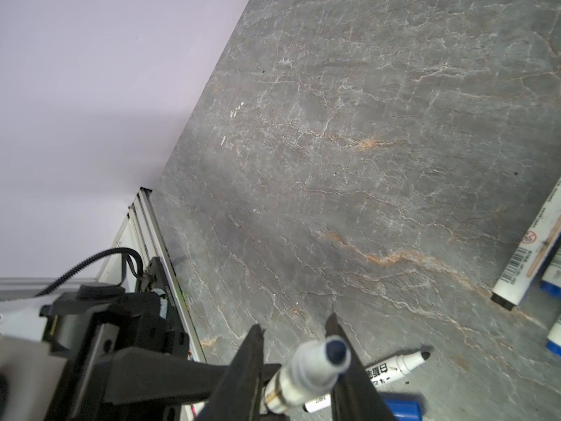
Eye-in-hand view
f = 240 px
What distance is pixel (550,373) from the camera at? Tell me briefly.
Approximately 137 mm.
If you stretched a string from pixel (337,283) straight to pixel (550,373), how long would it be? Tell me briefly.
Best guess: 149 mm.
Which one's nearer, pixel (396,265) or pixel (278,211)? Tell me briefly.
Pixel (396,265) is nearer the lens.
Depth to pixel (337,283), please. Tell me briefly.
236 mm from the camera.
What depth would a depth sensor at the camera report for pixel (368,164)? Tell me briefly.
238 mm, roughly.
